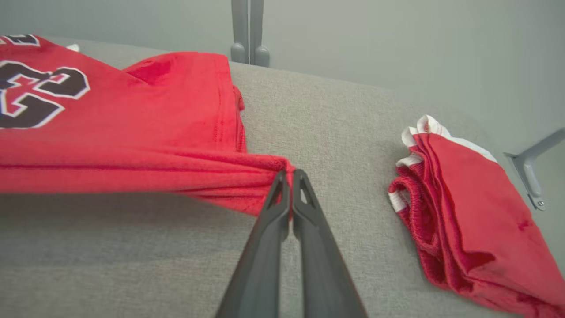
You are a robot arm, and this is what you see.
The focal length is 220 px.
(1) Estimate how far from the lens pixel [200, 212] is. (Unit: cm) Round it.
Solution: 18 centimetres
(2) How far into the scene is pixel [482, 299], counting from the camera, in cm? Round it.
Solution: 16 centimetres
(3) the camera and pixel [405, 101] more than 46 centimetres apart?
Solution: Nope
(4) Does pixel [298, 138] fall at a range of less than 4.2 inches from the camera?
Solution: Nope
